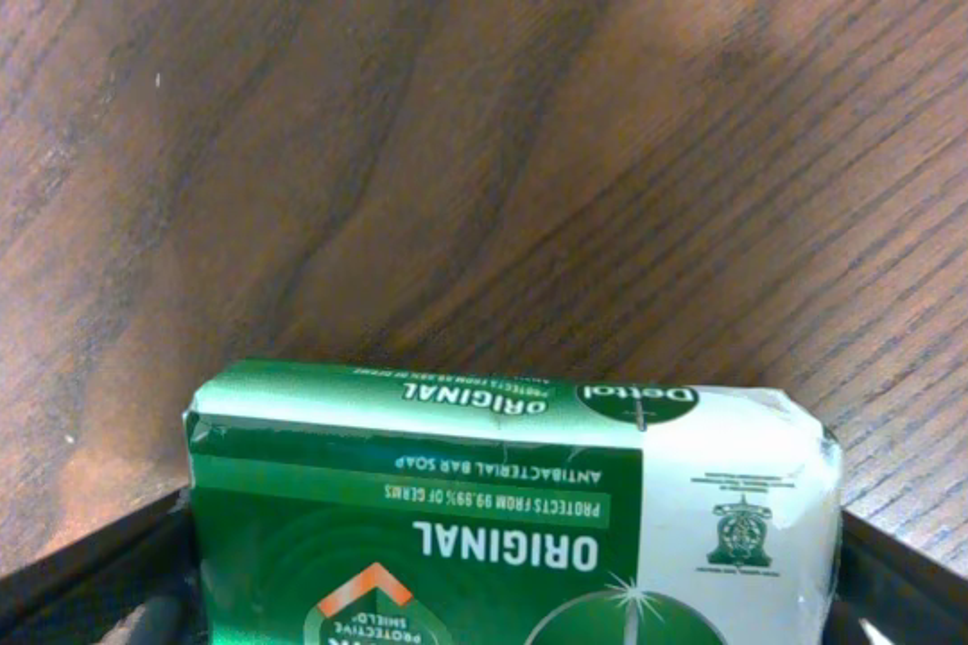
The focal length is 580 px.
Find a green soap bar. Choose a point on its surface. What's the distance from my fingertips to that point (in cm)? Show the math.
Where the fingertips would meet: at (497, 533), depth ≈ 9.5 cm
Green soap bar: at (438, 509), depth ≈ 7.2 cm
Forward = object depth − fingertip depth = 7.2 − 9.5 = -2.3 cm
Right of the fingertips ≈ -0.7 cm
Down from the fingertips ≈ -1.1 cm
Distance = √(forward² + right² + down²) = √((-2.3)² + (-0.7)² + (-1.1)²) = 2.6 cm
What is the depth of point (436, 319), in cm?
9.8
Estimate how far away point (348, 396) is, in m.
0.076
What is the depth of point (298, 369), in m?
0.083
